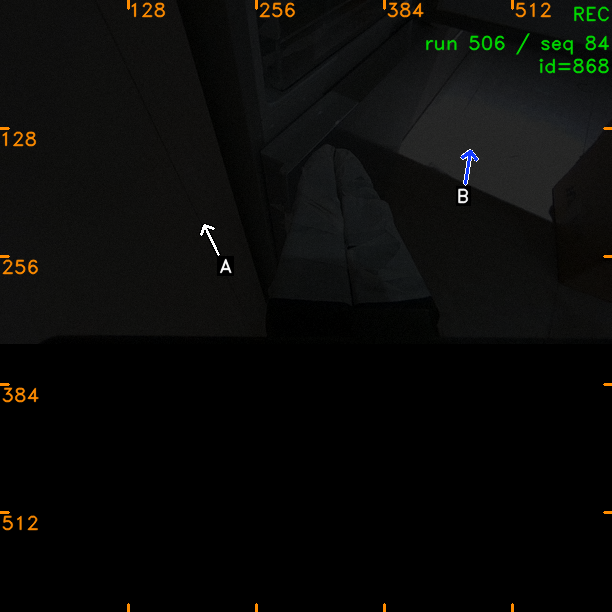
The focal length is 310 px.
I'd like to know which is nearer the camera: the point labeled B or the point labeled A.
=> The nearer one is the point labeled A.
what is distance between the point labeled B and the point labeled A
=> Around 138.0 cm.
